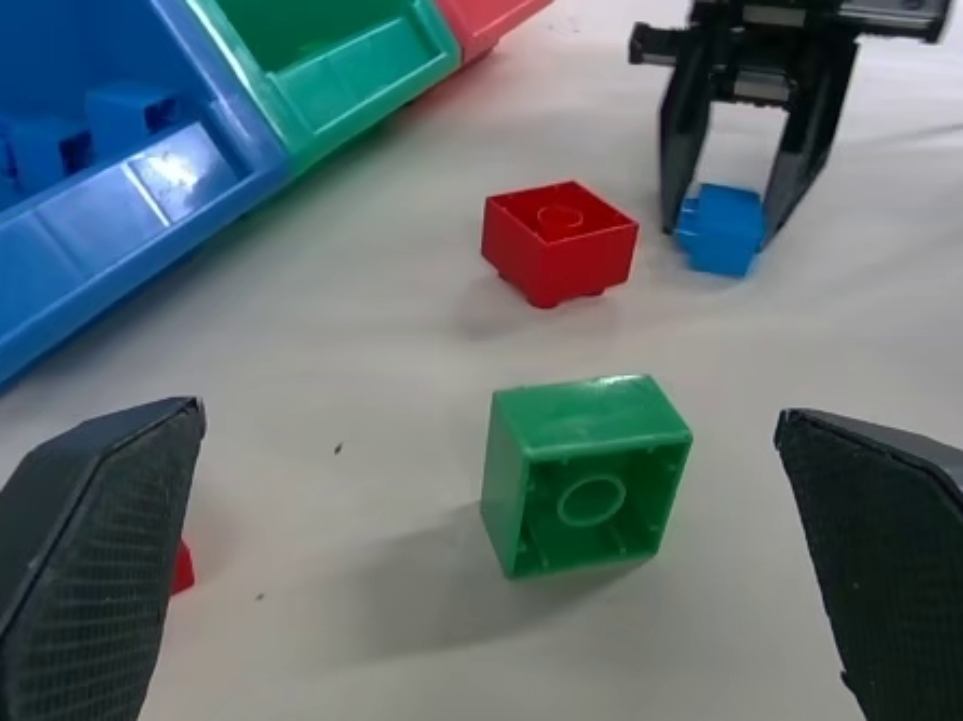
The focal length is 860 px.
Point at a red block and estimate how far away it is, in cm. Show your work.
Location: (555, 240)
Endpoints: (488, 258), (638, 228)
Apparent size = √((638 - 488)² + (258 - 228)²) = 153 px
Physical size ≈ 4.4 cm
Depth = focal length · physical size / apparent size = 860 · 4.4 / 153 = 24.7 cm
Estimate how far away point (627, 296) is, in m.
0.25
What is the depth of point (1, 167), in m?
0.25
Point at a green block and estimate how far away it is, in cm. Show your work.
Location: (586, 456)
Endpoints: (485, 487), (683, 463)
Apparent size = √((683 - 485)² + (487 - 463)²) = 199 px
Physical size ≈ 3.7 cm
Depth = focal length · physical size / apparent size = 860 · 3.7 / 199 = 16.0 cm
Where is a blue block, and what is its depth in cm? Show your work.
Location: (720, 234)
Endpoints: (679, 224), (762, 236)
Apparent size = √((762 - 679)² + (236 - 224)²) = 84 px
Physical size ≈ 2.5 cm
Depth = focal length · physical size / apparent size = 860 · 2.5 / 84 = 25.6 cm
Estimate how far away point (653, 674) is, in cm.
14.8
